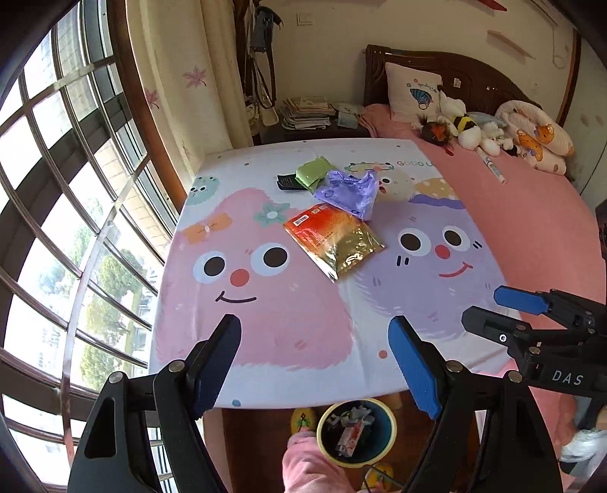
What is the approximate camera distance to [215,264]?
39.9cm

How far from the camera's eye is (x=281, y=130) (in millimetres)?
1090

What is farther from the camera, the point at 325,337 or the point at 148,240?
the point at 148,240

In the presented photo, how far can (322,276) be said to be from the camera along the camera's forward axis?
379 mm

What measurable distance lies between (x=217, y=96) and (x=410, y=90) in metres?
1.033

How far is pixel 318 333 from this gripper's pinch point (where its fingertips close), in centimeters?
20.8

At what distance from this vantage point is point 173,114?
44.3 centimetres

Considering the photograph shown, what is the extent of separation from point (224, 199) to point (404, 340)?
20.01 inches

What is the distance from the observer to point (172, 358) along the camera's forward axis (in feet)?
0.985

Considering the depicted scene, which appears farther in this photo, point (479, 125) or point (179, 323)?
point (479, 125)

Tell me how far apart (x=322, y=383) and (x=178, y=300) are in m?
0.278

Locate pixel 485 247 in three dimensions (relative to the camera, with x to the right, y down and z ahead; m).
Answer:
(0.371, -0.024, 0.402)

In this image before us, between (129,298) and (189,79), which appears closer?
(189,79)

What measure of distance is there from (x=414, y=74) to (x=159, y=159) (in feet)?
4.437

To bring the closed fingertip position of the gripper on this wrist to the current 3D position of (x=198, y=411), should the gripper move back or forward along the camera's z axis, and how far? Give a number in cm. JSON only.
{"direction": "back", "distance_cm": 6.9}

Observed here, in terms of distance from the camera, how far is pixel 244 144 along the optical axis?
0.767m

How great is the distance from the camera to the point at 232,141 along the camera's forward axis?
2.337 ft

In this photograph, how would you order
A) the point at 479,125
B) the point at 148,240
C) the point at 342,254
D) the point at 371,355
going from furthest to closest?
1. the point at 479,125
2. the point at 148,240
3. the point at 342,254
4. the point at 371,355

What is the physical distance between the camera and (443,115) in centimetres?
101.9

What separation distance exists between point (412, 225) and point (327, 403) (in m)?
0.358

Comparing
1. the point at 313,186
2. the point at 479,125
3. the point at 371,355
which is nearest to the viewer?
the point at 371,355

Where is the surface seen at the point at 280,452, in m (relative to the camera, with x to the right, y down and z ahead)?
(-0.130, 0.769, 0.683)

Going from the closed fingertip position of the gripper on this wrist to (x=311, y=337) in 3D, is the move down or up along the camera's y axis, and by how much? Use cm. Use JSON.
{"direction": "down", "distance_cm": 7.8}

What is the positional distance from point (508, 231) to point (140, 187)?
1259mm

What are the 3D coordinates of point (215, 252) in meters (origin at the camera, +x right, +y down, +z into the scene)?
(-0.184, -0.012, 0.415)

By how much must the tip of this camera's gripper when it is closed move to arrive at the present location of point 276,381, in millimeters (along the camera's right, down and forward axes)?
(-50, 133, 156)

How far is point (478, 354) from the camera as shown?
28.4 centimetres
